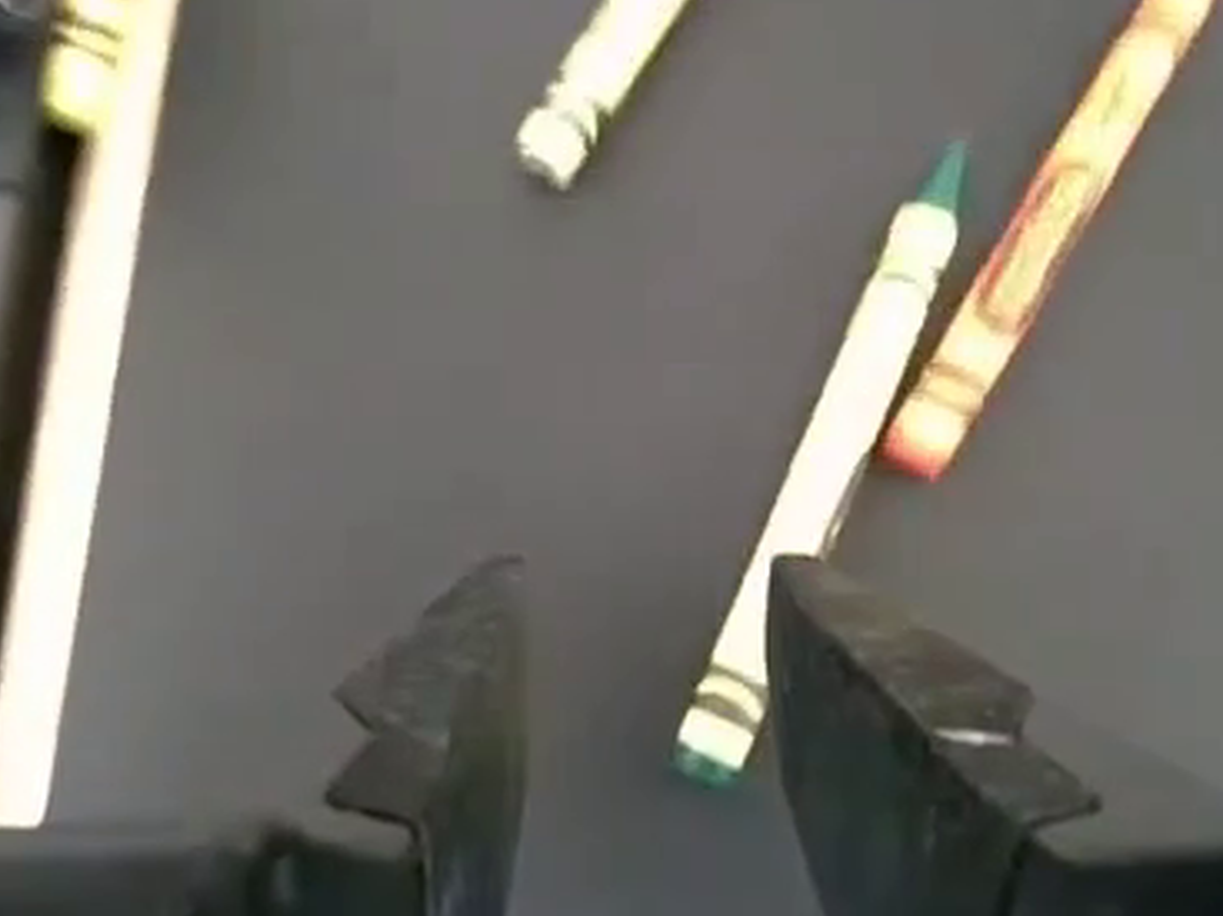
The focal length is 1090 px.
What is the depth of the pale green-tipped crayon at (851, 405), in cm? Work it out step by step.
Physical size ≈ 9.3 cm
Edge pixels: (700, 776), (958, 144)
Size in the image = √((958 - 700)² + (776 - 144)²) = 683 px
Depth = focal length × physical size / size in the image = 1090 × 9.3 / 683 = 14.8 cm
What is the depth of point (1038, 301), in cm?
14.4
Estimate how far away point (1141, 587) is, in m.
0.142
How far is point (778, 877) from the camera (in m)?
0.139
